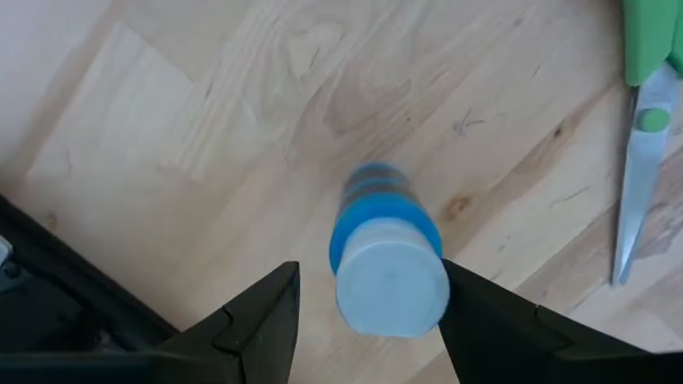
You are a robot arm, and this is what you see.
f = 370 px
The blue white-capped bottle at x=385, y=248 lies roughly 0.03m from the fingertips.
